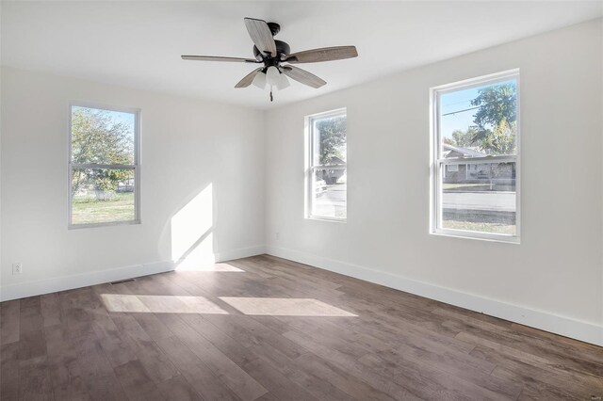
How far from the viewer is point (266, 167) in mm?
5809

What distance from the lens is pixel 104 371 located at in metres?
2.21

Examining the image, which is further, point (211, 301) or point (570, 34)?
point (211, 301)

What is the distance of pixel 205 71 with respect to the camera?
12.0 feet

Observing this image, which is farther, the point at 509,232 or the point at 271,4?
the point at 509,232

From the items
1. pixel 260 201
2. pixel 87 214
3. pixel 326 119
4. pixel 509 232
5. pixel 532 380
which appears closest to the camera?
pixel 532 380

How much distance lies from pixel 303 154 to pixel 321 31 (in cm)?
250

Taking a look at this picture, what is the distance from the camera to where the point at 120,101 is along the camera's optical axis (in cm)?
420

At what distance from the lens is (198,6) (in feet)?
7.66

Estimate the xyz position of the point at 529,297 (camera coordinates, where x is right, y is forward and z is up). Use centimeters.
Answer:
(206, 289, -88)

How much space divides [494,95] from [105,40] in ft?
12.1

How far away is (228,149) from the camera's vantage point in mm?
5328

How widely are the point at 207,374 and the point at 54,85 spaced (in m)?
3.74

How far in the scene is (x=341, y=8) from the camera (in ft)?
7.83

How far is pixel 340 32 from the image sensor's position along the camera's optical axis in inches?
108

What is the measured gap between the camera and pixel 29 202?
11.9 feet

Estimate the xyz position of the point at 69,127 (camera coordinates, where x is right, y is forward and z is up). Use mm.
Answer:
(-2822, 3879, 887)

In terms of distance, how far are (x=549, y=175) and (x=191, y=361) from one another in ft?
10.8

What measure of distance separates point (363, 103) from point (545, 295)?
2842mm

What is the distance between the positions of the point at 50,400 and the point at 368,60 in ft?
12.3

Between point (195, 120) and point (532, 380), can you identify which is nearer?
point (532, 380)

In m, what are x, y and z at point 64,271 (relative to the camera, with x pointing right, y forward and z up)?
(-2.86, 3.85, -0.86)

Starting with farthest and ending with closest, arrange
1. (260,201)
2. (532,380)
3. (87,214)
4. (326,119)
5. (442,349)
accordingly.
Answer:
(260,201)
(326,119)
(87,214)
(442,349)
(532,380)
